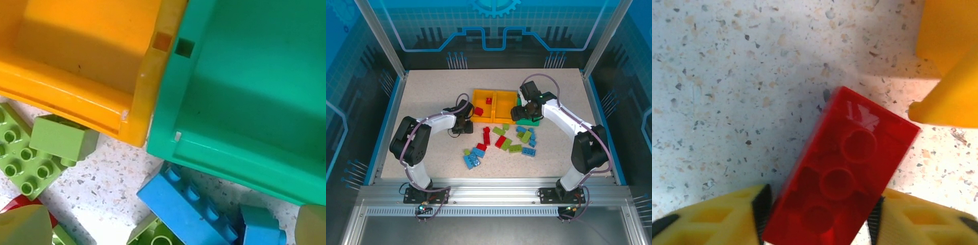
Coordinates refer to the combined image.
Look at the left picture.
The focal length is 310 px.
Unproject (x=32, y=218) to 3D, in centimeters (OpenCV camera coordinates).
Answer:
(-3.4, 2.5, 8.4)

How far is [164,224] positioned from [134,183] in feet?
0.111

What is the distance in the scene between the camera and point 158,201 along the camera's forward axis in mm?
183

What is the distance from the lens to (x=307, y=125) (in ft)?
0.649

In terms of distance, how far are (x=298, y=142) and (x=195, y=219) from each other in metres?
0.082

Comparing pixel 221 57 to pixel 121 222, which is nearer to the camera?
pixel 221 57

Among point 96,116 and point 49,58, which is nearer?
point 96,116

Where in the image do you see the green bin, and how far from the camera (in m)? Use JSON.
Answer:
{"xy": [295, 29], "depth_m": 0.192}

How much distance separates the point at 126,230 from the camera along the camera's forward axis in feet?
0.723

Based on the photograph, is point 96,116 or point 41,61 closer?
point 96,116

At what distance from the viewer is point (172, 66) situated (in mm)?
126

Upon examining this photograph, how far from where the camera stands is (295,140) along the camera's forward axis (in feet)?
0.655

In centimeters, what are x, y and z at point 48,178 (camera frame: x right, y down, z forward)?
(-7.6, 3.7, 21.2)

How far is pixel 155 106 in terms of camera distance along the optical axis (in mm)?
141

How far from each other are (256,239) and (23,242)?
137mm

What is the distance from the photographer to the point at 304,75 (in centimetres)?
19.5

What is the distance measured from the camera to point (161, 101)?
137 mm

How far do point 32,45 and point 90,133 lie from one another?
75mm
